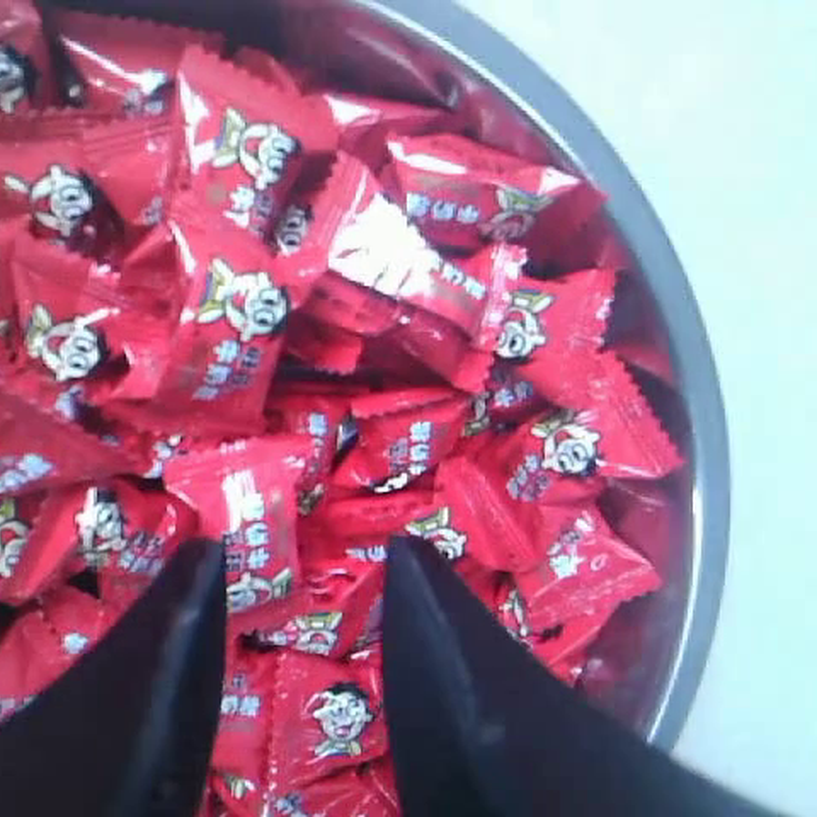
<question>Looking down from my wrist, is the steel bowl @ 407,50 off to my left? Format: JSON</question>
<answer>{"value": false}</answer>
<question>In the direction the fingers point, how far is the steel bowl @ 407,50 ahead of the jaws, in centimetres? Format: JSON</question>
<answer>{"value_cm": 6.1}</answer>
